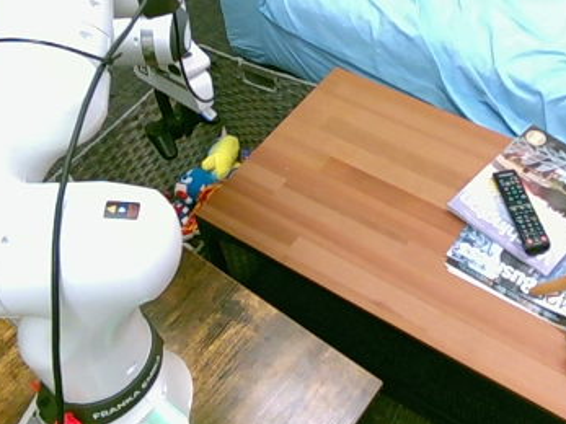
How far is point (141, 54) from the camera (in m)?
1.107
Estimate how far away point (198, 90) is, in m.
1.239
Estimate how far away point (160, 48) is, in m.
1.107
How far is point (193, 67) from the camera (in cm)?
122.1
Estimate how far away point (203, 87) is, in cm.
124.6
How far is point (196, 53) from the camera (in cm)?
124.6
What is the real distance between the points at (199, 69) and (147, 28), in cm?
15.2
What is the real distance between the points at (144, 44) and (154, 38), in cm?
1.9
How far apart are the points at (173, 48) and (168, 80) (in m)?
0.182
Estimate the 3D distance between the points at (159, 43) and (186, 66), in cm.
11.9
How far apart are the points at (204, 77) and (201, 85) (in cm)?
1.7
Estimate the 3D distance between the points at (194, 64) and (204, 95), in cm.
6.3
